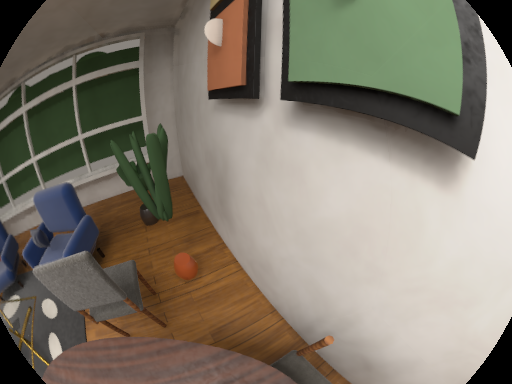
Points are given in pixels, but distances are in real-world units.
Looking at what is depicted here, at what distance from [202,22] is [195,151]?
4.802 feet

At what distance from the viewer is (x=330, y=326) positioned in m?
0.69

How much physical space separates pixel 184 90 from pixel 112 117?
1852 mm

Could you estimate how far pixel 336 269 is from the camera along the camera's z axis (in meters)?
0.59

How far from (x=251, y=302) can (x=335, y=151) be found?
141.3cm

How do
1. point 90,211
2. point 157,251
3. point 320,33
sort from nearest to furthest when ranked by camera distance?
point 320,33
point 157,251
point 90,211

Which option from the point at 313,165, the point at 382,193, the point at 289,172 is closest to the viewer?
the point at 382,193

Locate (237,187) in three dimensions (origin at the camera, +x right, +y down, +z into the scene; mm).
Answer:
(-127, -31, 1176)

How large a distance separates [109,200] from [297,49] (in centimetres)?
375.5

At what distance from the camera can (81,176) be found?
1.96 meters

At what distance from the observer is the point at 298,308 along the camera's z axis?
3.044ft

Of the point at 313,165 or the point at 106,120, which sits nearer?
the point at 313,165

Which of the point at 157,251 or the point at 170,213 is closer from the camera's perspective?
the point at 170,213

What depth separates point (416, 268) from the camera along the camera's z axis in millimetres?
305

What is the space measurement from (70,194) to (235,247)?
1.89 meters

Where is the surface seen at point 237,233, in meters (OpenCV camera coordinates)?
(-0.160, 0.359, 1.451)

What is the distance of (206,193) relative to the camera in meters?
2.00

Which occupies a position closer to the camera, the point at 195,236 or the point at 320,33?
the point at 320,33

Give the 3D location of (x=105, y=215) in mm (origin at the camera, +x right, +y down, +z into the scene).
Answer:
(-2603, 406, 2141)

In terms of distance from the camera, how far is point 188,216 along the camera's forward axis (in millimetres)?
2309

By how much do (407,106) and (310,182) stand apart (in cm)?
43.2

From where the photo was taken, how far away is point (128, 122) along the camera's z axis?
2198mm

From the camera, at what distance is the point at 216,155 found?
4.467 feet
